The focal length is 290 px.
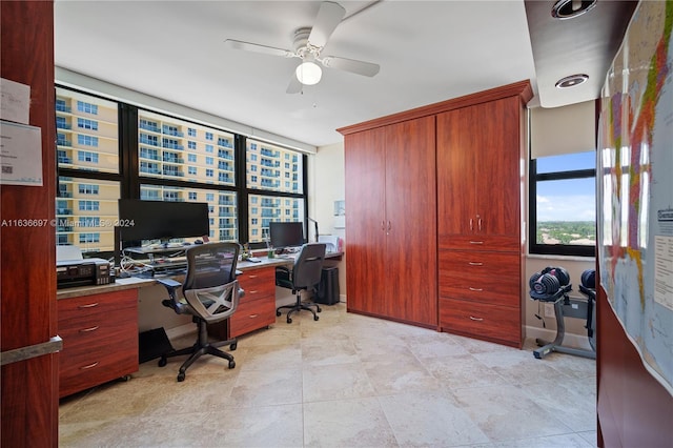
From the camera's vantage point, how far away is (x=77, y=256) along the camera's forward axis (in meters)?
2.26

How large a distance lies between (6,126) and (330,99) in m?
2.68

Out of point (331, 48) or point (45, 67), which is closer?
point (45, 67)

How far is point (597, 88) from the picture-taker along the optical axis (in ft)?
4.38

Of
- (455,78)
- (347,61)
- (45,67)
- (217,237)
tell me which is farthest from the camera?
(217,237)

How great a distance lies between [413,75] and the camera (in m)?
2.57

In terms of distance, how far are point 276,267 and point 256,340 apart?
963mm

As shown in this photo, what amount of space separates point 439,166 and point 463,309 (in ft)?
5.23

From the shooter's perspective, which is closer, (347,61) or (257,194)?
(347,61)

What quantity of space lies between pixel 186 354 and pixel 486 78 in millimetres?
3793

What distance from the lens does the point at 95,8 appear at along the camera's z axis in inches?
69.3

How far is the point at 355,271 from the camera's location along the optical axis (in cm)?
398

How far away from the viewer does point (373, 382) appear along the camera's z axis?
7.42 feet

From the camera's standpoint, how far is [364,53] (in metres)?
2.25

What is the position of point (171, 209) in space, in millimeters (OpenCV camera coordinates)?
(-1642, -142, 2867)

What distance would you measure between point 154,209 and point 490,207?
331 cm

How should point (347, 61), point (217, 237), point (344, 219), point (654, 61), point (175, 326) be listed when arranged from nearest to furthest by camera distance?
point (654, 61), point (347, 61), point (175, 326), point (217, 237), point (344, 219)

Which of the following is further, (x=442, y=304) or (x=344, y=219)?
(x=344, y=219)

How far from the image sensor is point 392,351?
110 inches

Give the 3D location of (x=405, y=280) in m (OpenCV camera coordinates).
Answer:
(0.84, 0.69, 3.52)

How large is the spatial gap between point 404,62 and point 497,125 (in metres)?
1.22

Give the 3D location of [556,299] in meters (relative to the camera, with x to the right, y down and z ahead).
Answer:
(2.01, 0.69, 2.62)

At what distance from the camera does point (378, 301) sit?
12.3 ft
